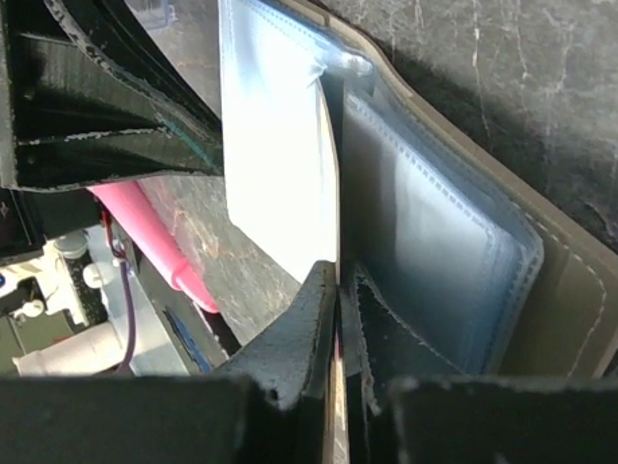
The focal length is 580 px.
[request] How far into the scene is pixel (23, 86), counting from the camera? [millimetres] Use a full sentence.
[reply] Pixel (23, 86) appears at a camera distance of 180 mm.
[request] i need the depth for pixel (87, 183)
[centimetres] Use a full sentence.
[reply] In camera coordinates, pixel (87, 183) has a depth of 21.3 cm.
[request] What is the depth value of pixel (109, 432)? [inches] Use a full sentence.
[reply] The camera sees pixel (109, 432) at a depth of 1.3 in.
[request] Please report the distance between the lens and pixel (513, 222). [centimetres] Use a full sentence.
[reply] Relative to the camera, pixel (513, 222) sits at a depth of 11.0 cm.
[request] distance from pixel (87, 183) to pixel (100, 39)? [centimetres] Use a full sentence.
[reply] Between pixel (87, 183) and pixel (100, 39), the distance is 6.0 cm.
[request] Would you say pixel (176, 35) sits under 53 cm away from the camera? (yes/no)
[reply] Yes.
